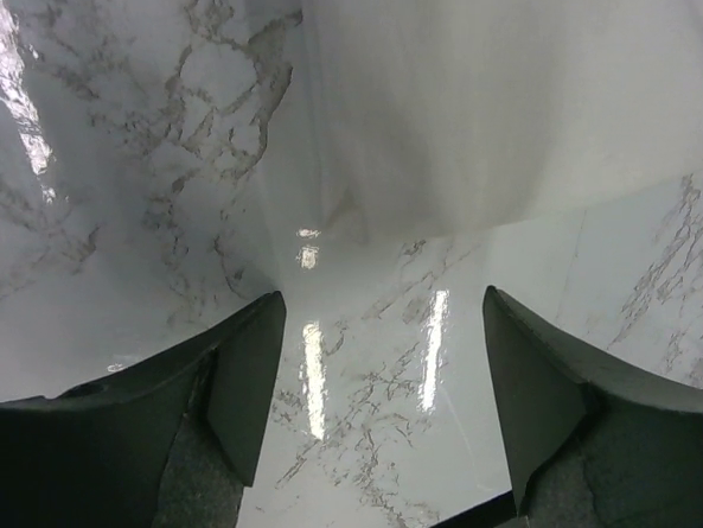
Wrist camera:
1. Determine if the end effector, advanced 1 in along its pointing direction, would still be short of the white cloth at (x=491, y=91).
yes
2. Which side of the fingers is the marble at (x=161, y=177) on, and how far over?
Roughly 5.6 cm to the left for the marble at (x=161, y=177).
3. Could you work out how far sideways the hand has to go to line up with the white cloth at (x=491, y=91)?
3.6 cm to the right.
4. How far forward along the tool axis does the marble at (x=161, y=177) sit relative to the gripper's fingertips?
That'd be 0.9 cm.
